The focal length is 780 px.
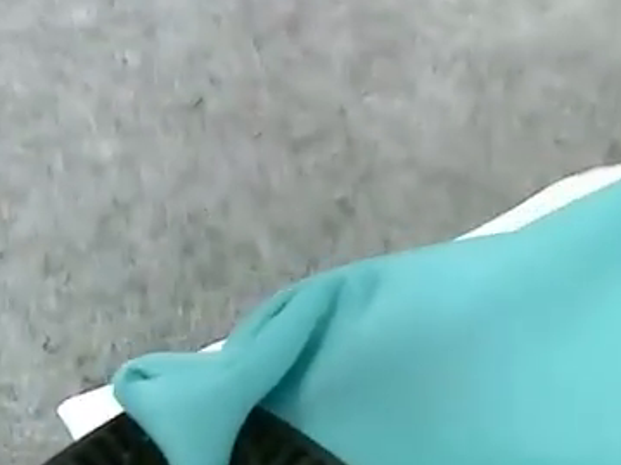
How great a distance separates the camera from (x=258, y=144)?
217mm

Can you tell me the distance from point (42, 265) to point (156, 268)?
28 millimetres

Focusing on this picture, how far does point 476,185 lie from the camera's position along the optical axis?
0.791ft

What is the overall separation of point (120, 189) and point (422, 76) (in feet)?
0.334

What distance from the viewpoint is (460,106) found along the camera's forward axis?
0.248 meters

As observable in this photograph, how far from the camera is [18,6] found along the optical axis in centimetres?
20.3

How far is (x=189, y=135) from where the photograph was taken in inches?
8.27

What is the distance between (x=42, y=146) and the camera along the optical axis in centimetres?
19.3

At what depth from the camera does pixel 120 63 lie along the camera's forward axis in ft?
0.685

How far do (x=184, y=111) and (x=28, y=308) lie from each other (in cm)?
6.8

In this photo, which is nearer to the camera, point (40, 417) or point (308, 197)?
point (40, 417)

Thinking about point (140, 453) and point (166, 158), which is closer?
point (140, 453)

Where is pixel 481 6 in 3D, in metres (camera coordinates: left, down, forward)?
(-0.054, -0.072, 0.264)

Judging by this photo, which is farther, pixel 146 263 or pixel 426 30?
pixel 426 30

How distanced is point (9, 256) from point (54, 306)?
0.016 m

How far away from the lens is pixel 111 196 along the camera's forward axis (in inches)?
7.71

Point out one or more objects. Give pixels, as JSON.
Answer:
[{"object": "teal shirt", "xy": [521, 445]}]

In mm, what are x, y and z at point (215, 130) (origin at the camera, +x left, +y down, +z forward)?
(26, -28, 213)
